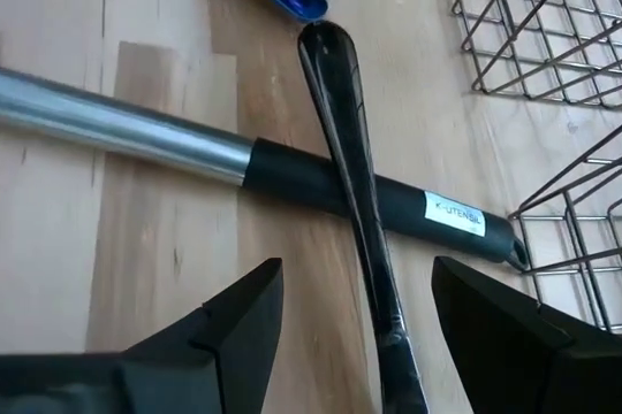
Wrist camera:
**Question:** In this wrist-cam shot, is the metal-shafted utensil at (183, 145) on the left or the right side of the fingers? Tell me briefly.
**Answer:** Left for the metal-shafted utensil at (183, 145).

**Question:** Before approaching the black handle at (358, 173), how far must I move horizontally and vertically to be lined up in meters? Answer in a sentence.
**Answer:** You'd go 0.001 m left and 0.025 m up.

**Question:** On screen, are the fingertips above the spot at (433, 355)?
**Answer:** Yes.

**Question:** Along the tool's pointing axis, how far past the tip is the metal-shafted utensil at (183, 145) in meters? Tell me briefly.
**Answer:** Approx. 0.009 m.

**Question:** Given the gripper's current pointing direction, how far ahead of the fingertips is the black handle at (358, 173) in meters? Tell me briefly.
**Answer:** Estimated 0.015 m.

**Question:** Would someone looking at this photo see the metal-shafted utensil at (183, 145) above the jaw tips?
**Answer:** Yes.

